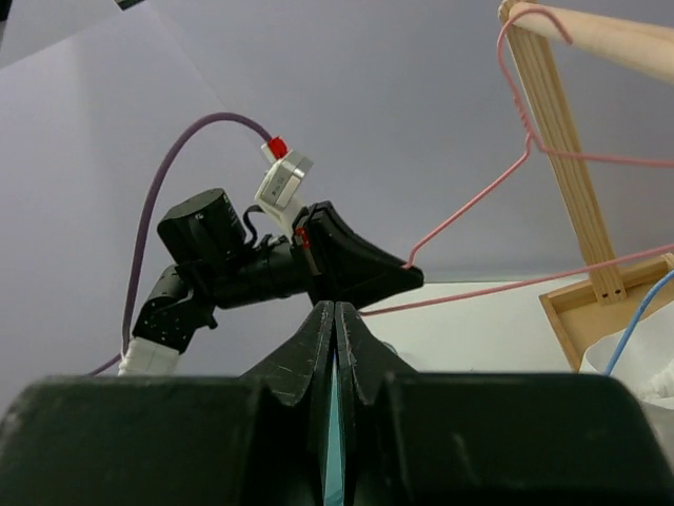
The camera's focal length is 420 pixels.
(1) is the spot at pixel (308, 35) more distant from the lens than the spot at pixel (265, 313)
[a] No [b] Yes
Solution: a
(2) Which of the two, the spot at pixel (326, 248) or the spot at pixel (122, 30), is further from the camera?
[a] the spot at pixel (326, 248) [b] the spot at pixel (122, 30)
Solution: b
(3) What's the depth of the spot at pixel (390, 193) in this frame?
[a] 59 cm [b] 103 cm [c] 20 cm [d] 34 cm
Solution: b
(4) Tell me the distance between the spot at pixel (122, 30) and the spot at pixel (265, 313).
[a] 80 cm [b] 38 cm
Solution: a
